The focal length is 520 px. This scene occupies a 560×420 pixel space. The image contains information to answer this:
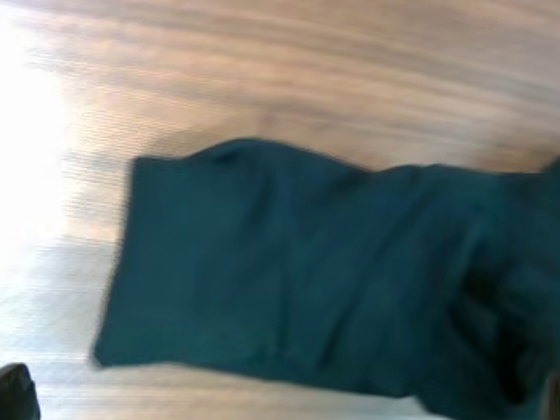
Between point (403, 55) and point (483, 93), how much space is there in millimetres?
68

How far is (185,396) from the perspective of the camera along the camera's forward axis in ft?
1.10

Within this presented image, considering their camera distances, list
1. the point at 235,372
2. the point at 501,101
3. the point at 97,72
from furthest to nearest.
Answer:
the point at 501,101 → the point at 235,372 → the point at 97,72

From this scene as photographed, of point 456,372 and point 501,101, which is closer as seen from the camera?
point 456,372

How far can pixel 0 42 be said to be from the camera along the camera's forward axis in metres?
0.31

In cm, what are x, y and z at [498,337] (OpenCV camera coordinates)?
(14.6, 8.5, 34.4)

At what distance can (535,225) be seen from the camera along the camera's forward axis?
1.109 ft

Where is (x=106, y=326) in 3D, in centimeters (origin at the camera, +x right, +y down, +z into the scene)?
(-10.4, 7.0, 31.5)

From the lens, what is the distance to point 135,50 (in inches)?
12.72

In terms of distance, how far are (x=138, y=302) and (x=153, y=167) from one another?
0.266ft

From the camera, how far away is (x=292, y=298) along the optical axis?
0.33 metres

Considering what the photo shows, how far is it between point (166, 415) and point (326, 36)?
0.27 meters

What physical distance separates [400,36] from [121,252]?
236mm

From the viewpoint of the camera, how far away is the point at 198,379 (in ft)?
1.10

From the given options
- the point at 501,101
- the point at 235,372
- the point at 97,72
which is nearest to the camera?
the point at 97,72

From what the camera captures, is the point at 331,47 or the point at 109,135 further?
the point at 331,47

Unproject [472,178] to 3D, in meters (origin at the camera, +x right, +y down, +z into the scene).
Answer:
(0.131, -0.021, 0.349)

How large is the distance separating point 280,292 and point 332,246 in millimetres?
45

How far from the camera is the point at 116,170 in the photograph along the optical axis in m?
0.32

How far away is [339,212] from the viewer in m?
0.34

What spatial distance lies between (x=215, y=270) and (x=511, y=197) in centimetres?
20.1

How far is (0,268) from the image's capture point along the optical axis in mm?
310

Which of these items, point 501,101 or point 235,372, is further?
point 501,101
